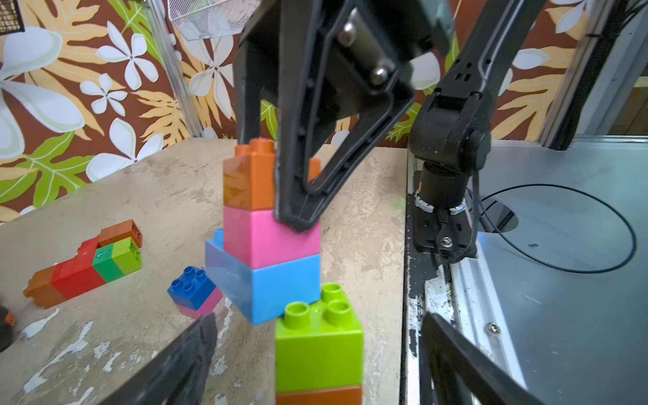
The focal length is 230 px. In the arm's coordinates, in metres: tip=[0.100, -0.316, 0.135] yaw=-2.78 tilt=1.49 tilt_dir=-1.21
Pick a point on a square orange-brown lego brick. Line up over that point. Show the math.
Square orange-brown lego brick: at (52, 297)
Going straight down, the gripper lands at: (321, 327)
Offset right in the picture ≈ -0.324 m
Offset up in the picture ≈ 0.117 m
Picture right, in the arm's axes = (cos(yaw), sin(yaw)) = (cos(-2.78), sin(-2.78)) = (-0.935, -0.354)
Picture up, in the arm's axes = (-sin(yaw), cos(yaw)) = (0.354, -0.935)
Move = offset right * picture right + offset up * picture up = -0.324 * (-0.935, -0.354) + 0.117 * (0.354, -0.935) = (0.344, 0.005) m
Goal = tip + move = (0.100, -0.316) + (0.344, 0.005) = (0.444, -0.311) m
Length of the move = sqrt(0.344^2 + 0.005^2) = 0.344 m
Already lined up (within 0.02 m)? 0.344 >= 0.02, so no
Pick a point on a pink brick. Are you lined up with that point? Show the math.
Pink brick: at (262, 242)
Going straight down, the gripper lands at: (321, 327)
Offset right in the picture ≈ -0.018 m
Offset up in the picture ≈ 0.007 m
Picture right, in the arm's axes = (cos(yaw), sin(yaw)) = (cos(-2.78), sin(-2.78)) = (-0.935, -0.354)
Picture up, in the arm's axes = (-sin(yaw), cos(yaw)) = (0.354, -0.935)
Move = offset right * picture right + offset up * picture up = -0.018 * (-0.935, -0.354) + 0.007 * (0.354, -0.935) = (0.019, 0.000) m
Goal = tip + move = (0.100, -0.316) + (0.019, 0.000) = (0.119, -0.316) m
Length of the move = sqrt(0.019^2 + 0.000^2) = 0.019 m
Lined up (within 0.02 m)? 0.019 < 0.02, so yes
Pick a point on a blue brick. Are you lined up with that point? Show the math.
Blue brick: at (190, 290)
Going straight down, the gripper lands at: (321, 327)
Offset right in the picture ≈ -0.137 m
Offset up in the picture ≈ 0.093 m
Picture right, in the arm's axes = (cos(yaw), sin(yaw)) = (cos(-2.78), sin(-2.78)) = (-0.935, -0.354)
Picture up, in the arm's axes = (-sin(yaw), cos(yaw)) = (0.354, -0.935)
Move = offset right * picture right + offset up * picture up = -0.137 * (-0.935, -0.354) + 0.093 * (0.354, -0.935) = (0.161, -0.038) m
Goal = tip + move = (0.100, -0.316) + (0.161, -0.038) = (0.261, -0.354) m
Length of the move = sqrt(0.161^2 + (-0.038)^2) = 0.165 m
Lined up (within 0.02 m)? 0.165 >= 0.02, so no
